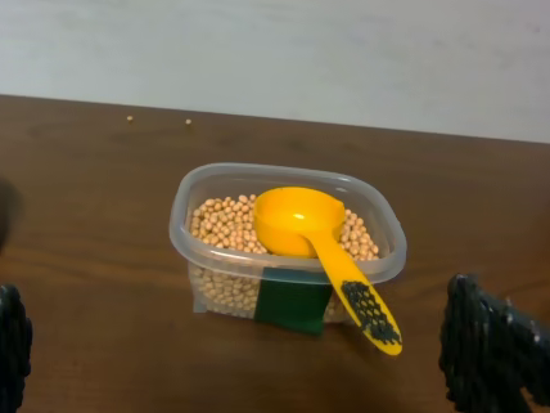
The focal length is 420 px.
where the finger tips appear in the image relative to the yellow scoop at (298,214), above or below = below
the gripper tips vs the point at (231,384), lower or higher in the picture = higher
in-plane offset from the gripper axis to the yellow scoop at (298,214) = 5.2 centimetres to the right / 8.2 centimetres down
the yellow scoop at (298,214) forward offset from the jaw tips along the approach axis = 20.1 centimetres
